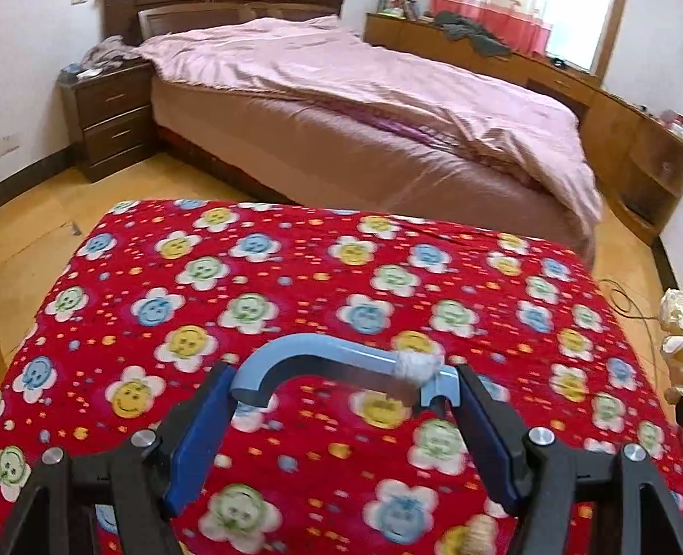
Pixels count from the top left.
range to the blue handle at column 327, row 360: 10.7 centimeters
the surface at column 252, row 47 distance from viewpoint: 142.9 centimeters
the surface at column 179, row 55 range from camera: 129.2 centimeters
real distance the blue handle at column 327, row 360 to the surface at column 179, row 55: 178.7 centimeters
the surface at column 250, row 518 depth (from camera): 14.5 centimeters
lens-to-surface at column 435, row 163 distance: 83.9 centimeters
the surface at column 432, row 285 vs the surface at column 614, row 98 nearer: The surface at column 432, row 285
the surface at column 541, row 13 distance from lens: 207.8 centimeters
